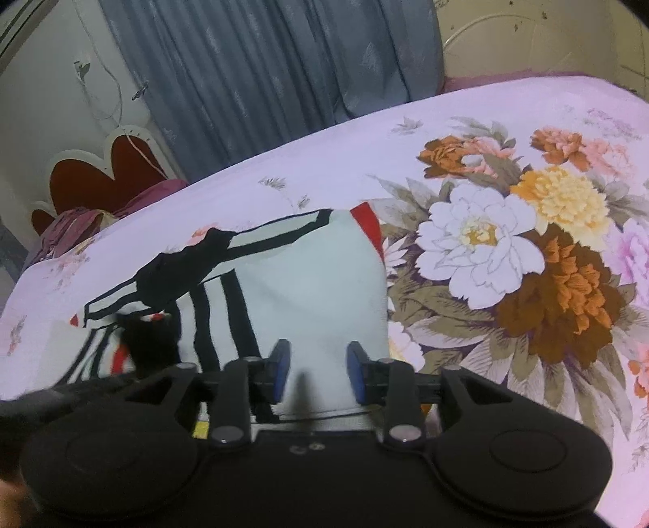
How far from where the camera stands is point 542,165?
10.28 inches

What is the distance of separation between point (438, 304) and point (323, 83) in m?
1.418

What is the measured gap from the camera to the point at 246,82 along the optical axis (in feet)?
4.027

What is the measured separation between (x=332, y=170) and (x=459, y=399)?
369 mm

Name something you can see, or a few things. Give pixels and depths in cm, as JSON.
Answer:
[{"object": "blue-grey curtain", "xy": [264, 73], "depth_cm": 120.9}, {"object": "pink sheet", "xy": [507, 134], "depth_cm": 32.1}, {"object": "red heart-shaped headboard", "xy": [103, 178], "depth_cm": 144.2}, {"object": "sweater", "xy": [308, 293], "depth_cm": 23.9}]

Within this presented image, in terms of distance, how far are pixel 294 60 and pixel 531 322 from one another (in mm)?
1501

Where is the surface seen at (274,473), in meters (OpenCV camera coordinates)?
(-0.008, 0.036, 0.046)

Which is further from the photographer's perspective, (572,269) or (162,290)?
(162,290)

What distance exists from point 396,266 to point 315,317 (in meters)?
0.083

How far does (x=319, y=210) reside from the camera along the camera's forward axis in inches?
12.68

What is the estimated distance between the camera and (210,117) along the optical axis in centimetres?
132.7

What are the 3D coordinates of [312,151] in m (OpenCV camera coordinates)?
(-0.011, -0.198, 0.453)

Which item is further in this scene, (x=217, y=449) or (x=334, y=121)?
(x=334, y=121)

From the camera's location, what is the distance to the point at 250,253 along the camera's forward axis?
315 millimetres

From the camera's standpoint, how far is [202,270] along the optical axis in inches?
12.71

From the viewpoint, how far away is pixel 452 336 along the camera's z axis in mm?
186

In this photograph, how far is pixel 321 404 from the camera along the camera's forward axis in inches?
6.79

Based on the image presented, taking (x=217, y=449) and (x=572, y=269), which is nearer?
(x=217, y=449)
